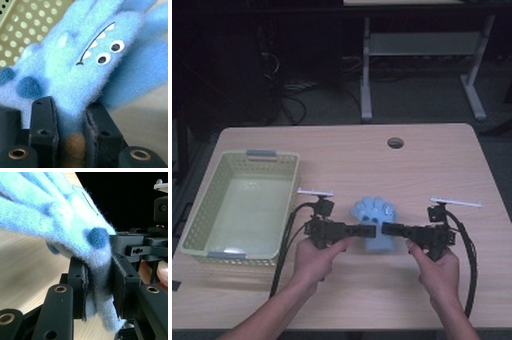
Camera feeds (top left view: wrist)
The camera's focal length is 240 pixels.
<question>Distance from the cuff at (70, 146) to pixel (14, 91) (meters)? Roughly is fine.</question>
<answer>Approx. 0.05 m</answer>
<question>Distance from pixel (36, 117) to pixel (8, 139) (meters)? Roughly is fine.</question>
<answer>Approx. 0.04 m</answer>
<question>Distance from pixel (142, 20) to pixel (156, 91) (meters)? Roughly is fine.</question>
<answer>Approx. 0.13 m</answer>
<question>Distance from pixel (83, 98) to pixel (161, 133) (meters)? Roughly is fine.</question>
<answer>Approx. 0.12 m</answer>
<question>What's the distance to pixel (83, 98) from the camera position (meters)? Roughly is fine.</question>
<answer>Approx. 0.09 m</answer>
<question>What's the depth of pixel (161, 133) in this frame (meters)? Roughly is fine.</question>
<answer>Approx. 0.18 m</answer>
